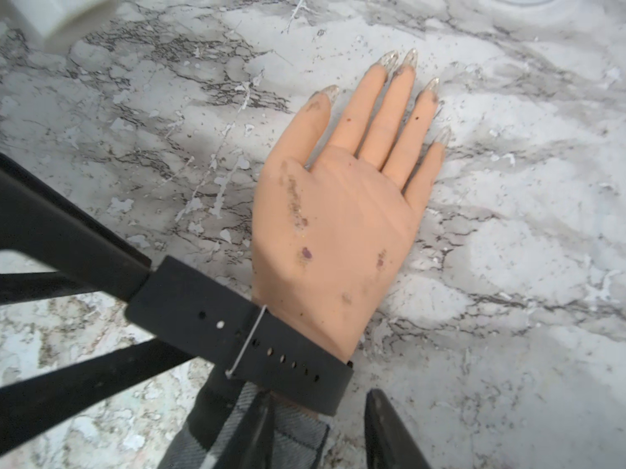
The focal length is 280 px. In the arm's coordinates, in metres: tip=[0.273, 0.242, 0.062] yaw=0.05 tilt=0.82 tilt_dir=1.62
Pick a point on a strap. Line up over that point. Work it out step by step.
Strap: pixel (183, 307)
Spot straight below the gripper: (314, 406)
Gap right in the image: about -0.037 m
Gap up in the image: about 0.027 m
Image right, in the arm's axes = (cos(yaw), sin(yaw)) = (cos(0.05), sin(0.05)) = (0.999, 0.050)
Image up, in the arm's axes = (-sin(yaw), cos(yaw)) = (-0.050, 0.999)
Move = gap right * image right + gap up * image up = -0.037 * (0.999, 0.050) + 0.027 * (-0.050, 0.999) = (-0.038, 0.025) m
Goal = tip + move = (0.273, 0.242) + (-0.038, 0.025) = (0.235, 0.267) m
Length of the move = sqrt((-0.038)^2 + 0.025^2) = 0.045 m
Lined up to begin with (within 0.02 m)? 0.045 >= 0.02, so no
